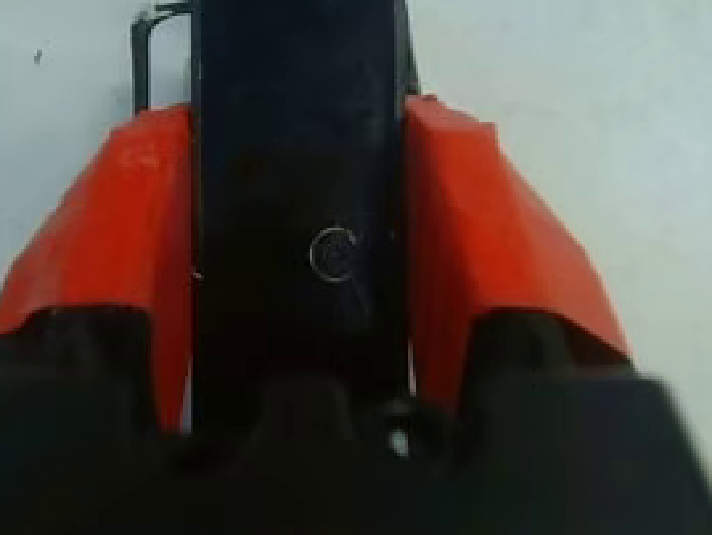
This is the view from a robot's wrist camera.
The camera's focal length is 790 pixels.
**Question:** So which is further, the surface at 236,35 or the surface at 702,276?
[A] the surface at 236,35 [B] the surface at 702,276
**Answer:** [B] the surface at 702,276

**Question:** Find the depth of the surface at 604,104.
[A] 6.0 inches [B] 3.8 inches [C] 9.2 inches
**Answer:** [A] 6.0 inches

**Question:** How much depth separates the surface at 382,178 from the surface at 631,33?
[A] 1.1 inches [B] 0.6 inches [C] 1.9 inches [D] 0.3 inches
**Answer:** [C] 1.9 inches

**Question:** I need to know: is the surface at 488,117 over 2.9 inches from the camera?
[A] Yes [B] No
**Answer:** [A] Yes

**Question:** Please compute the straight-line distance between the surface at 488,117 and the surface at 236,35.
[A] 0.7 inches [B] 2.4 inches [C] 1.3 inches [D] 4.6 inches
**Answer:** [B] 2.4 inches

